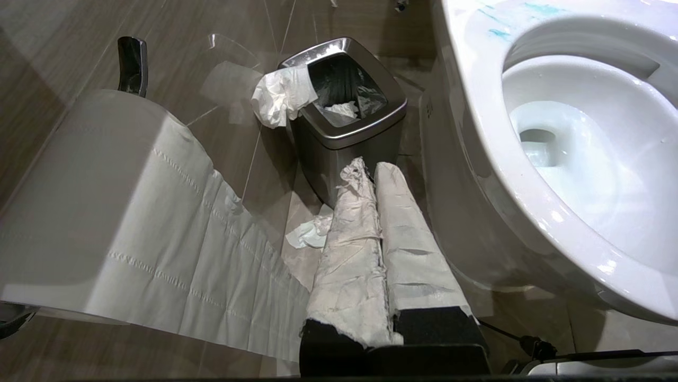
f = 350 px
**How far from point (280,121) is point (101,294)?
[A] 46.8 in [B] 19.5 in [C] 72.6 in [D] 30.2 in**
B

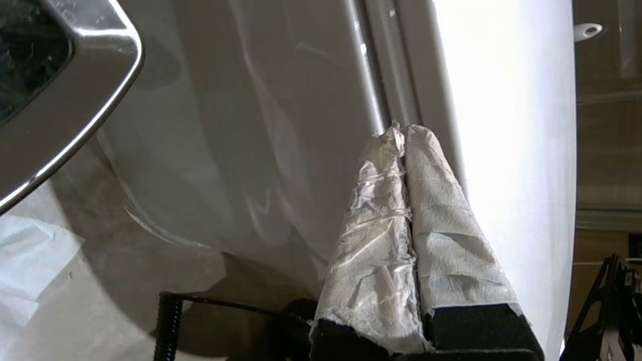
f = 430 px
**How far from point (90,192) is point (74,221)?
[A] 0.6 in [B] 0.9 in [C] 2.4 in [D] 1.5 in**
D

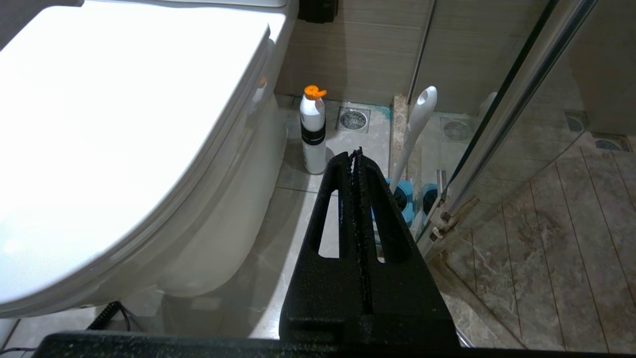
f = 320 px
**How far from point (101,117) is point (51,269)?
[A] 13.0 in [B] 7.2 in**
B

